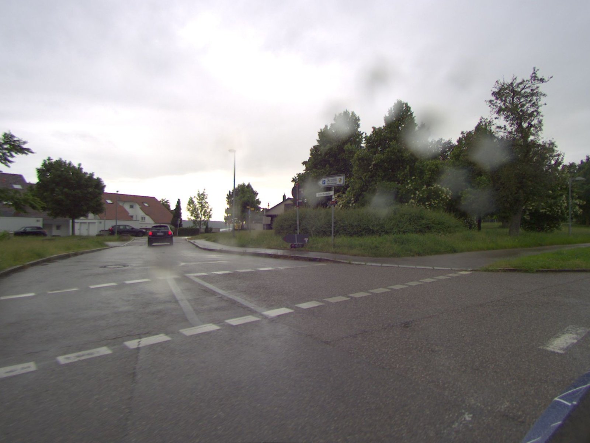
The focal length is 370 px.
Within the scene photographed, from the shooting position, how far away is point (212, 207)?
73046 mm

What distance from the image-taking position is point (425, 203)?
2310 centimetres

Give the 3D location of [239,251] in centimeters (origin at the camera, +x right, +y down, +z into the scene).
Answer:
(-227, 119, 1480)

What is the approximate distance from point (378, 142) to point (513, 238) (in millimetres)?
11163

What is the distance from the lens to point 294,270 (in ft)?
31.8

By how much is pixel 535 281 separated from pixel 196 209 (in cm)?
7126

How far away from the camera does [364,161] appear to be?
25.9 metres

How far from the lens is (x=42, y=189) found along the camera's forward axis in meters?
32.4

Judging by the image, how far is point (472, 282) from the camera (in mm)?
8727

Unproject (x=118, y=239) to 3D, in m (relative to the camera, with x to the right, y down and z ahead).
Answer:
(-16.71, 1.61, 33.81)

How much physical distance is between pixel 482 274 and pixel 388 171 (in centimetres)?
1650

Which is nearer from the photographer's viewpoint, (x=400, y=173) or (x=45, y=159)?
(x=400, y=173)

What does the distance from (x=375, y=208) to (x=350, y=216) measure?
3688 mm

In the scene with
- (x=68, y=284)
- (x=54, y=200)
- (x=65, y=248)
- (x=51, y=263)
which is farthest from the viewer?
(x=54, y=200)

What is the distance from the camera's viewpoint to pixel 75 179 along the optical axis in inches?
1313

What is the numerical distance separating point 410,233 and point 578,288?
7357mm

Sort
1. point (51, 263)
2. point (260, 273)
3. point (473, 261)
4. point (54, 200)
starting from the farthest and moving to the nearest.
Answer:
point (54, 200), point (473, 261), point (51, 263), point (260, 273)

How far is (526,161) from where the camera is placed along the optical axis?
20343 mm

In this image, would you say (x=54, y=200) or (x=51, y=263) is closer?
(x=51, y=263)

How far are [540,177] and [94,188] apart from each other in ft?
120

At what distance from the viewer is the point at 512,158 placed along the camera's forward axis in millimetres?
20302

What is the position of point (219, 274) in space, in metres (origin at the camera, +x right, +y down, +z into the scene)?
(-1.75, 1.18, 8.40)

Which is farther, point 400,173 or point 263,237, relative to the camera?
point 400,173
